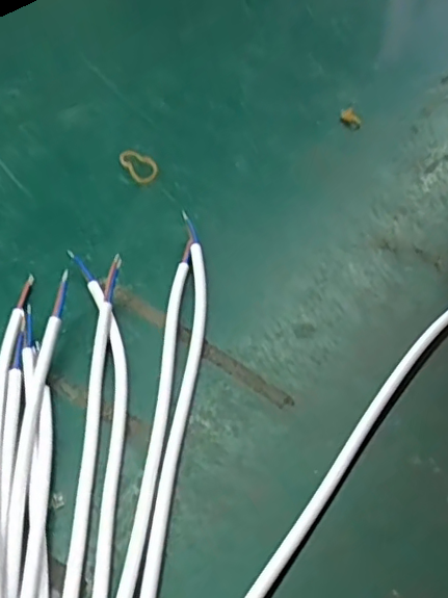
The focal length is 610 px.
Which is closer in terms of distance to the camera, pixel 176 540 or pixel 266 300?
pixel 176 540

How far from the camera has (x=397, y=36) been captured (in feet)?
1.87

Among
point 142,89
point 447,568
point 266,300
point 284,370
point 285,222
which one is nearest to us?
point 447,568

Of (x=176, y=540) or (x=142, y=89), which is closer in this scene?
(x=176, y=540)

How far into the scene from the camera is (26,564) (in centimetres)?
23.9

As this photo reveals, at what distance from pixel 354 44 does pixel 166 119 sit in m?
0.21

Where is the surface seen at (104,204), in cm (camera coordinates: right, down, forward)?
(-8.0, -6.3, 40.7)

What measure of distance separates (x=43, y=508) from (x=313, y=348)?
157 mm

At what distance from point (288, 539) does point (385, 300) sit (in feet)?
0.52

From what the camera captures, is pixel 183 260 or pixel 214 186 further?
pixel 214 186

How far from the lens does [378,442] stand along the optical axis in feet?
0.94

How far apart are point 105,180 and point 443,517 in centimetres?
29.8

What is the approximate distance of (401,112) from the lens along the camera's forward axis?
481mm

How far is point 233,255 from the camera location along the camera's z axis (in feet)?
1.22

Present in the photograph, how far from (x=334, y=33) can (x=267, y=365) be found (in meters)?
0.39

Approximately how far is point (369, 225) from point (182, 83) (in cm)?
22.0

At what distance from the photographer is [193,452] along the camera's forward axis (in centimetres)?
28.2

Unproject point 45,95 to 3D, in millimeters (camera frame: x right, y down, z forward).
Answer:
(-148, -168, 503)

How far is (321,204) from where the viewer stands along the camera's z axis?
41.3 cm

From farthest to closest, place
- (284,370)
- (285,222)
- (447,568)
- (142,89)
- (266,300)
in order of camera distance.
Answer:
(142,89)
(285,222)
(266,300)
(284,370)
(447,568)

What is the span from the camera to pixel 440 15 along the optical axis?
60.4 cm

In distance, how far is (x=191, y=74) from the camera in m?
0.53

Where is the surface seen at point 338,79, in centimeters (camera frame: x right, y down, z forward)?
(9.6, -18.4, 51.7)
